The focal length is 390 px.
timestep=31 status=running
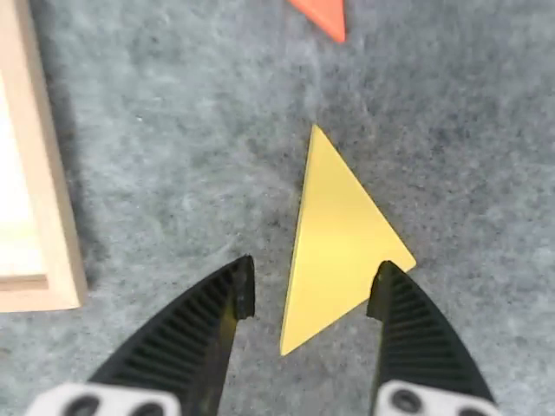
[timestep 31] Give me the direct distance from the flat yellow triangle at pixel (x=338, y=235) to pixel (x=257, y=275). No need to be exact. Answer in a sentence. It's about 39 mm.
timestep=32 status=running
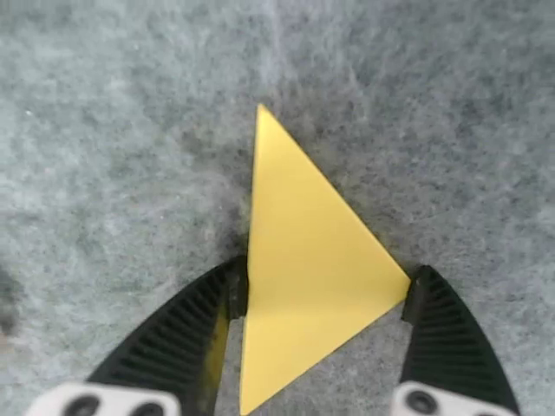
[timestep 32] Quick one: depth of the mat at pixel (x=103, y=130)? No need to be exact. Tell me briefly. 105 mm or so.
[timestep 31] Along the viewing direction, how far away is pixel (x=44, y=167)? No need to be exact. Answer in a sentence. It's about 140 mm away.
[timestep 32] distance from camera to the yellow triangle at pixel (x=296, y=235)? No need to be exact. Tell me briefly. Roughly 110 mm.
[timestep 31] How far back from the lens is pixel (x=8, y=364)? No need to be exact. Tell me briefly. Roughly 172 mm from the viewpoint.
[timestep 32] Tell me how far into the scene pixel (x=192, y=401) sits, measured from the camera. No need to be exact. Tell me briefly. About 76 mm from the camera.
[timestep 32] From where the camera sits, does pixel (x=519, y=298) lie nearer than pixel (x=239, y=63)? No.
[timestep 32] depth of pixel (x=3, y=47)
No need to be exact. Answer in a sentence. The camera is 97 mm from pixel (x=3, y=47).
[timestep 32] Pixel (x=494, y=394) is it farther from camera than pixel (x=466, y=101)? No.
